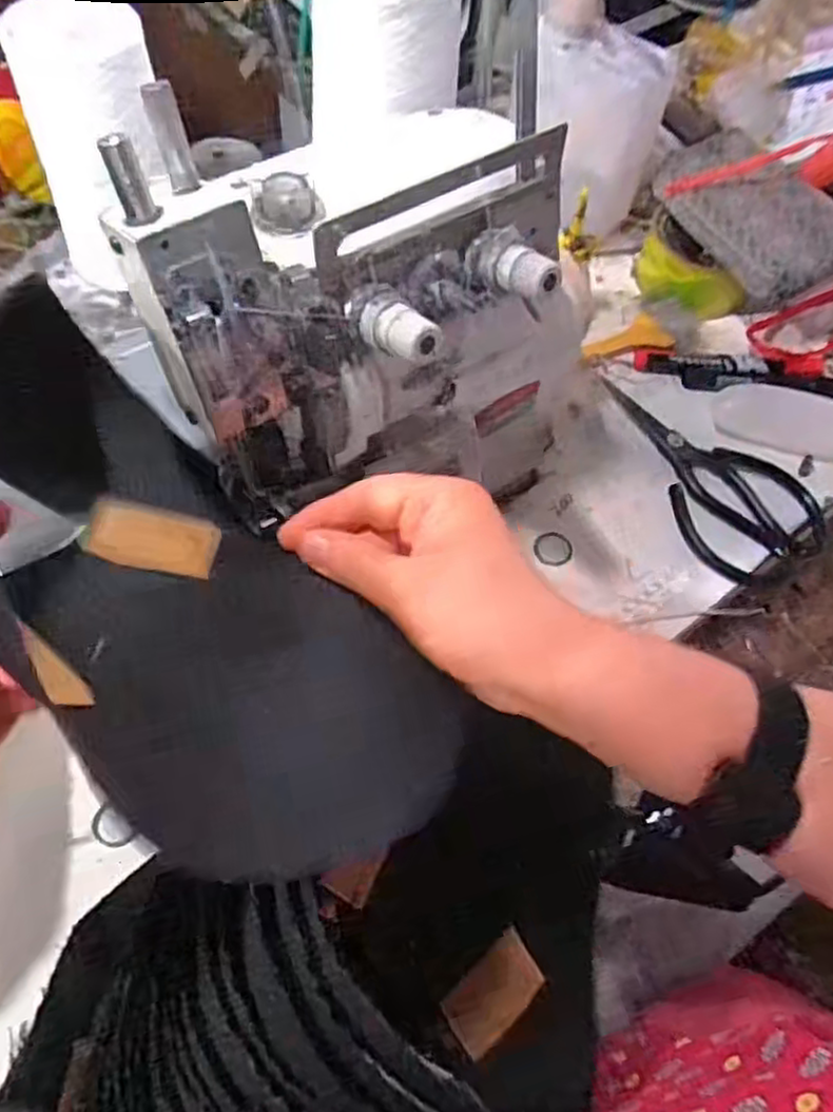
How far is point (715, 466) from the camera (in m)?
0.523
